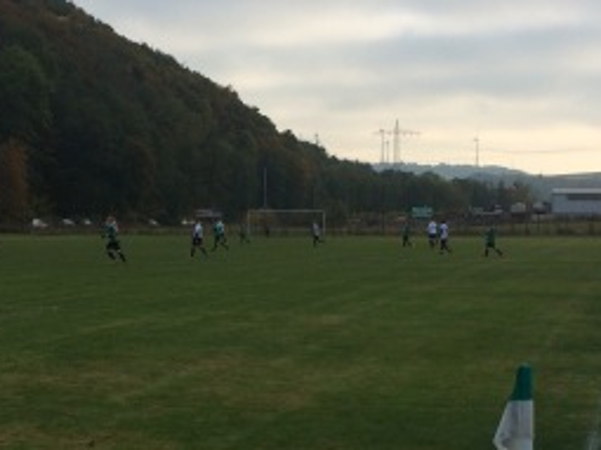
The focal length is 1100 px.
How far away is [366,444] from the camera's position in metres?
9.66

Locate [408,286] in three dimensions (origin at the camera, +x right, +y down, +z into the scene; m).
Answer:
(2.80, 1.60, 28.55)

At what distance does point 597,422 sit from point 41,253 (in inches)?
1707

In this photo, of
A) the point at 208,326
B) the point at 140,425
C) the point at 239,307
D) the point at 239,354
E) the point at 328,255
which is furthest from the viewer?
the point at 328,255

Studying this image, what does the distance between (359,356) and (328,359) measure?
49cm

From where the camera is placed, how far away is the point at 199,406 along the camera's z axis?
1137 cm

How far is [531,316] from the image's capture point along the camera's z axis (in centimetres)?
2106

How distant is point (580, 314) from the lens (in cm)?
2161

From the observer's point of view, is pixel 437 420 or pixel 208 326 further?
pixel 208 326

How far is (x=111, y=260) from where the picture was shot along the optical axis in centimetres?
4244

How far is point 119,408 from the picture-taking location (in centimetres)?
1120

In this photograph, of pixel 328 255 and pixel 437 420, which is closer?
pixel 437 420

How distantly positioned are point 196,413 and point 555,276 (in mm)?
23593

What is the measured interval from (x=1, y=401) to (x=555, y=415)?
579cm

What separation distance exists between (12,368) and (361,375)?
4.47 metres

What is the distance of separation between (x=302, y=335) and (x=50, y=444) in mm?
8263

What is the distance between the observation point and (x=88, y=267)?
3768 centimetres

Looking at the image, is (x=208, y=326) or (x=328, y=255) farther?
(x=328, y=255)

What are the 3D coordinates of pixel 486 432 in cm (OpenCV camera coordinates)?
(172, 193, 1020)

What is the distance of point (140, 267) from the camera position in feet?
125

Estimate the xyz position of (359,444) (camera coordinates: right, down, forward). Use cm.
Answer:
(52, 194, 965)

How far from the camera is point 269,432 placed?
1011cm

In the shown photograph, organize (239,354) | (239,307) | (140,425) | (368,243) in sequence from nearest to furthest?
(140,425) < (239,354) < (239,307) < (368,243)
